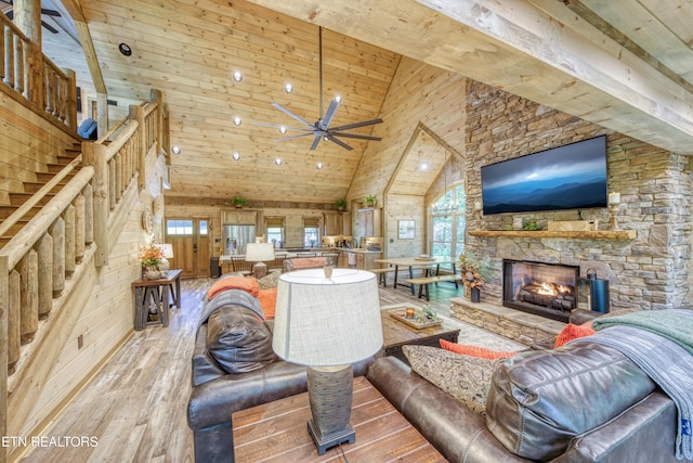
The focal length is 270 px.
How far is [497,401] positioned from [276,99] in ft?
22.3

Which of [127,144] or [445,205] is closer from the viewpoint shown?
[127,144]

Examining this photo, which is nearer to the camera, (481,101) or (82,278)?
(82,278)

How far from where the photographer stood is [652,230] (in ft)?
9.30

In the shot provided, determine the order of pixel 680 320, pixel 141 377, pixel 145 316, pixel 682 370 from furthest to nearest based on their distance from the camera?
1. pixel 145 316
2. pixel 141 377
3. pixel 680 320
4. pixel 682 370

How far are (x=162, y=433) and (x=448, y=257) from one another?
714 cm

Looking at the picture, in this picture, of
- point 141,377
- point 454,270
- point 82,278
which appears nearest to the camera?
point 82,278

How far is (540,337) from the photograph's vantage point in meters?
3.35

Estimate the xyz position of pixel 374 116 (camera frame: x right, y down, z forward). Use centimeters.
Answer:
(74, -307, 736)

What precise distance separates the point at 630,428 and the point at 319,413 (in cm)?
104

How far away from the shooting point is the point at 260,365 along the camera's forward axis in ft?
5.39

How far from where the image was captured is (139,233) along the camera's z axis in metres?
4.28

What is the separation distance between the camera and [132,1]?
14.6 feet

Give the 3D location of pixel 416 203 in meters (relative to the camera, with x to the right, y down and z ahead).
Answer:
(2.13, -0.86, 8.38)

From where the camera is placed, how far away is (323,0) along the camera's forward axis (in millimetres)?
983

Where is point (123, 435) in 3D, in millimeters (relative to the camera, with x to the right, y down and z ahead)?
(-1634, 1495, 2018)

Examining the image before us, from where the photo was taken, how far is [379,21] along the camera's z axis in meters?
1.08

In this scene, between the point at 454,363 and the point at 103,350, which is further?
the point at 103,350

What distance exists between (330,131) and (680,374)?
4.25m

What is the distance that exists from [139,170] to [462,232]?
7.26 m

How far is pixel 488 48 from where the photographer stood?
1.23 m

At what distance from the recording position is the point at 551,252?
366 cm

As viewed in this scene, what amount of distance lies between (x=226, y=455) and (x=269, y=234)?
8.23 m
